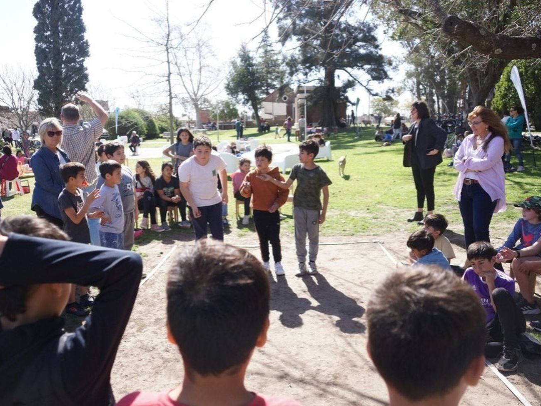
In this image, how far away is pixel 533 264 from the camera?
4723 mm

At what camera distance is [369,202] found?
1094 centimetres

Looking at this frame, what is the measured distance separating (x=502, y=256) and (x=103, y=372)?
171 inches

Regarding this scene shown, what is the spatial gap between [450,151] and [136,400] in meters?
19.0

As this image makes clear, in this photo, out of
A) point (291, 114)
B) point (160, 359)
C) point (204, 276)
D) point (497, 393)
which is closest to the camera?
point (204, 276)

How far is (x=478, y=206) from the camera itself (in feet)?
19.3

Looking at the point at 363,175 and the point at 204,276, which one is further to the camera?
the point at 363,175

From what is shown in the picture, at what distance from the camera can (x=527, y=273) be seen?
4.89m

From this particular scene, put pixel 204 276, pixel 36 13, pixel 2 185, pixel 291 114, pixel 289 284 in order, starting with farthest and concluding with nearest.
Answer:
1. pixel 291 114
2. pixel 36 13
3. pixel 2 185
4. pixel 289 284
5. pixel 204 276

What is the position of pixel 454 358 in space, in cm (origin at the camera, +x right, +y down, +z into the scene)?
(53, 45, 136)

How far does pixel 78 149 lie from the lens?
5833mm

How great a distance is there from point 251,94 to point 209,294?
5415 centimetres

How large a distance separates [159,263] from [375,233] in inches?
147

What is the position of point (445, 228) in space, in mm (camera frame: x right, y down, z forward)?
(1936, 284, 5237)

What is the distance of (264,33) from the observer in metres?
6.15

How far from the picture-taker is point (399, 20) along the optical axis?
399 inches

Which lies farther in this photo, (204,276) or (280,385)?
(280,385)

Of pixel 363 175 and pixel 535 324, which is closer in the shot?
pixel 535 324

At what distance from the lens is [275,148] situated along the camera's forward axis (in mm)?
28439

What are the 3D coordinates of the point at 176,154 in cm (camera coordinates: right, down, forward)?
(-192, -99, 951)

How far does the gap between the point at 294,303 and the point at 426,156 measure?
4159mm

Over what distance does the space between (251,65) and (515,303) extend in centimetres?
5071

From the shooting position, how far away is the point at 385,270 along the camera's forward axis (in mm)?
6261
